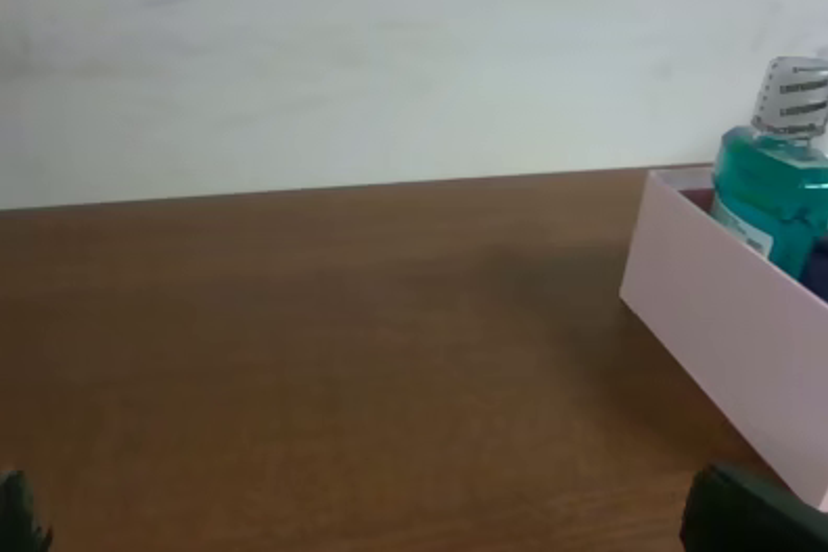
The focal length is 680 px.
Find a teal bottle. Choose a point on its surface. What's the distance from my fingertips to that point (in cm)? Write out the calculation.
Where the fingertips would meet: pixel (364, 503), depth ≈ 9.5 cm
Teal bottle: pixel (774, 176), depth ≈ 33.1 cm
Forward = object depth - fingertip depth = 33.1 - 9.5 = 23.6 cm
Right of the fingertips ≈ 19.9 cm
Down from the fingertips ≈ -7.6 cm
Straight-line distance = sqrt(forward^2 + right^2 + down^2) = sqrt(23.6^2 + 19.9^2 + (-7.6)^2) = 31.8 cm
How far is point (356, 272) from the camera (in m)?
0.501
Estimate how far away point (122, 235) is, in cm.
55.1
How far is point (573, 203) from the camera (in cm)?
60.9
